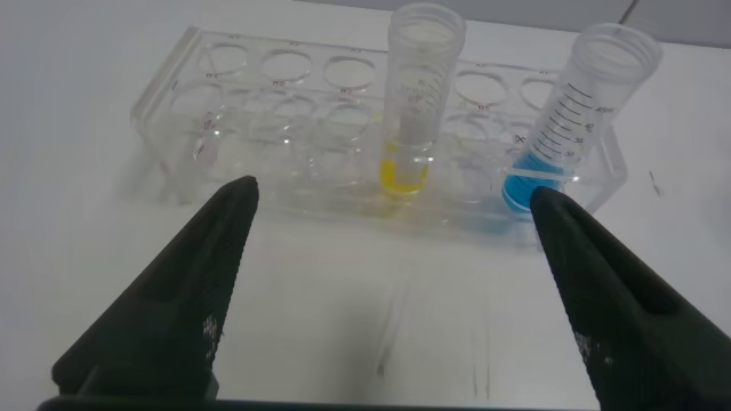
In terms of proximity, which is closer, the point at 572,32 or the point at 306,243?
the point at 306,243

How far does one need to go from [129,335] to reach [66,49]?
378mm

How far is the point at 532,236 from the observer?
234 millimetres

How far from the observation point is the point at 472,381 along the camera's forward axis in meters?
0.186

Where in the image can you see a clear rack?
[263,114]

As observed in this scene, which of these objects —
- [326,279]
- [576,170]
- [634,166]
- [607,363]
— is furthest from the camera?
[634,166]

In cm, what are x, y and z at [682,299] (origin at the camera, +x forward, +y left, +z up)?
(7.8, -6.8, -1.9)

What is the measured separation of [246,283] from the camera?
21.1 centimetres

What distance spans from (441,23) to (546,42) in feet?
0.871

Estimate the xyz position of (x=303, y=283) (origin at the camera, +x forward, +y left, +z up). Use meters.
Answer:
(0.212, 0.034, -0.042)

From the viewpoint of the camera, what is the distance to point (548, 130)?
0.172 metres

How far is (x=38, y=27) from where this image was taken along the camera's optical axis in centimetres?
34.3

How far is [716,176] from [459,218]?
203mm

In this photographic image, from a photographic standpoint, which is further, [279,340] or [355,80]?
[355,80]

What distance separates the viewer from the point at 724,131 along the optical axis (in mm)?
298

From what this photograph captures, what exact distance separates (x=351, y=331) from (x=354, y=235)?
5.9 cm

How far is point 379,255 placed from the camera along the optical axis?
22.4 centimetres

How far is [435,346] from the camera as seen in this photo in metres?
0.195
